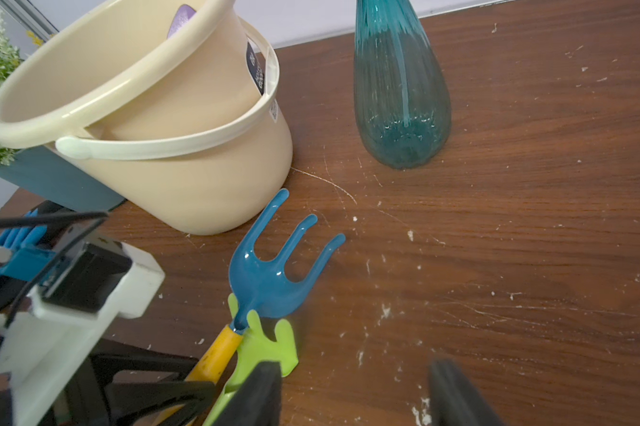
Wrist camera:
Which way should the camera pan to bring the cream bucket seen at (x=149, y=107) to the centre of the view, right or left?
left
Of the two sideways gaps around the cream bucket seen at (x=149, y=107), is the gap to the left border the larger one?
no
